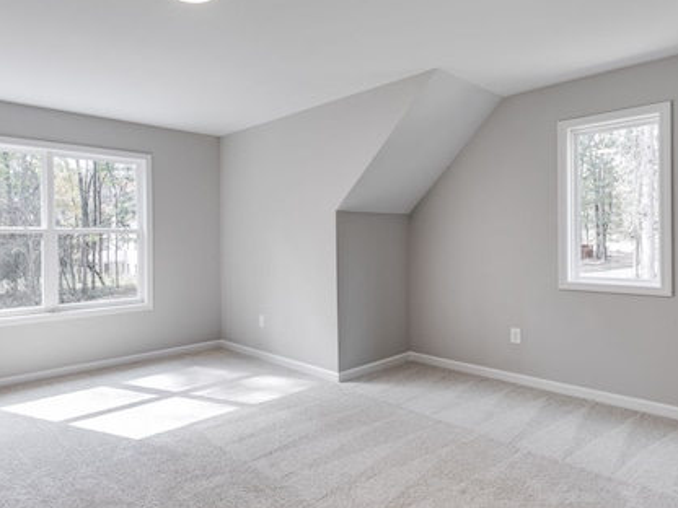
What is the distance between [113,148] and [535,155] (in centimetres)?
370

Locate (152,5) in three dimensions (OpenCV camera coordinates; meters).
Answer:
(-0.93, -1.24, 2.21)

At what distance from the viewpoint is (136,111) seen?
402cm

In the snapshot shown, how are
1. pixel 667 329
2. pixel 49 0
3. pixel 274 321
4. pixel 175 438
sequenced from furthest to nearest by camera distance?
pixel 274 321 → pixel 667 329 → pixel 175 438 → pixel 49 0

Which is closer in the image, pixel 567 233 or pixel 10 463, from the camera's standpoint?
pixel 10 463

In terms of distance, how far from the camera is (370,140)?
376 cm

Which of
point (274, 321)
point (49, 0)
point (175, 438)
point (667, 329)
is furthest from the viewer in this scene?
point (274, 321)

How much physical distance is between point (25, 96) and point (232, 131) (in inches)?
77.8

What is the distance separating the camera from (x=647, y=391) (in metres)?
3.61

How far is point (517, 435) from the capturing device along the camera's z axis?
10.3 feet

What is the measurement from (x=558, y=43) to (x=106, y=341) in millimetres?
4269

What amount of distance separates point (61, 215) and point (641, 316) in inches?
183

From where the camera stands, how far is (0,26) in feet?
7.53

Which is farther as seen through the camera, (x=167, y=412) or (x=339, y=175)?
(x=339, y=175)

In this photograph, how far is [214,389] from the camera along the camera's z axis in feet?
12.4

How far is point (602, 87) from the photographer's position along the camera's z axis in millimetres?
3686

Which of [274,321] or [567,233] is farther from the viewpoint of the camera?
[274,321]

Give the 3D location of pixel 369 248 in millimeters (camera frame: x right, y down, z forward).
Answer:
(246, -58, 4400)

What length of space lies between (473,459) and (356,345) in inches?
64.2

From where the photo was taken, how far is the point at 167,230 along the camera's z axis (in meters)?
4.68

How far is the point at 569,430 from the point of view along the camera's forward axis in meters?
3.24

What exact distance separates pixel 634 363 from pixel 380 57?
2.73m

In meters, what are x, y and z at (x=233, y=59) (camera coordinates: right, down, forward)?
(-0.69, -1.27, 2.97)
